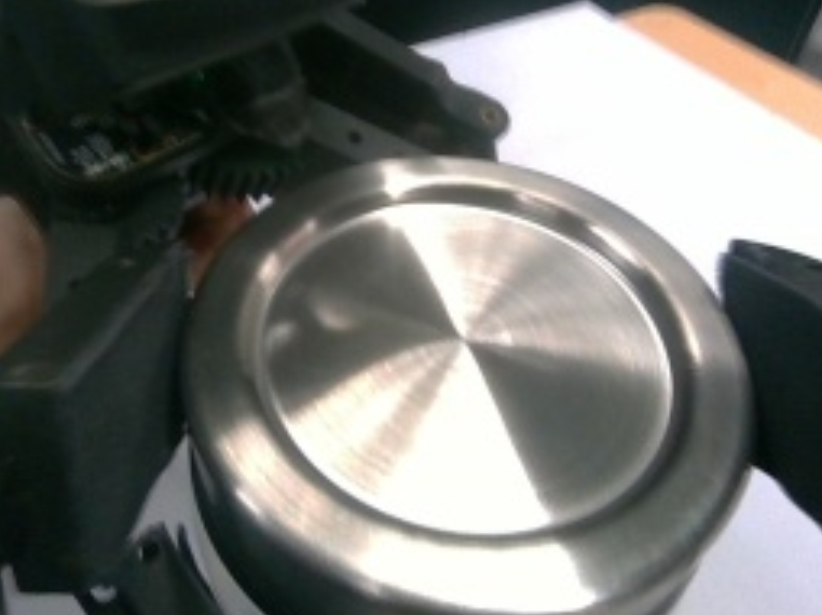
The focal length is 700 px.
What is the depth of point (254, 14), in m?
0.09
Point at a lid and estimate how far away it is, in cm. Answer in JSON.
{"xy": [470, 386], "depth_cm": 8.0}
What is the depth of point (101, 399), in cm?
6.6
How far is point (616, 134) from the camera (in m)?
0.46
